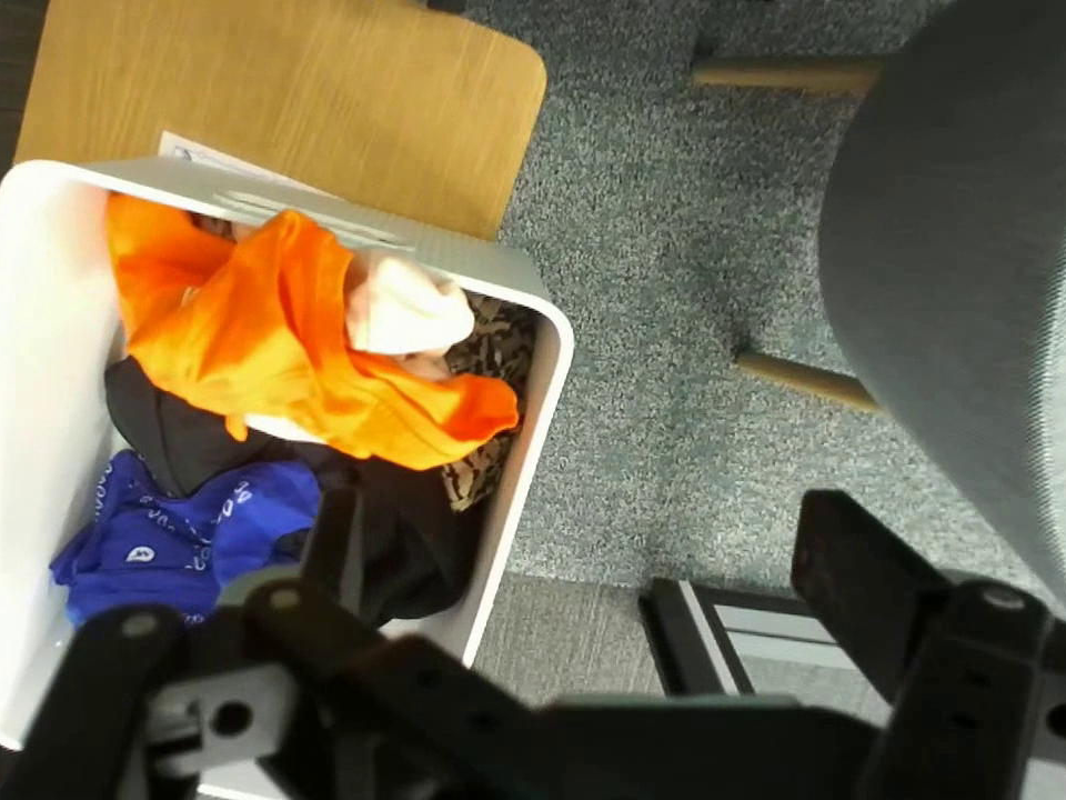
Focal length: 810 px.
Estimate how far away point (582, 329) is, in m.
1.225
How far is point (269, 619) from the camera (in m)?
0.110
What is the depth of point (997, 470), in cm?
48.3
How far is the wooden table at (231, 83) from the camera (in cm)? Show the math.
True size ≈ 32.4 cm
Endpoints: (40, 51), (531, 133)
Apparent size = √((531 − 40)² + (133 − 51)²) = 498 px
Depth = focal length × true size / apparent size = 810 × 32.4 / 498 = 52.7 cm
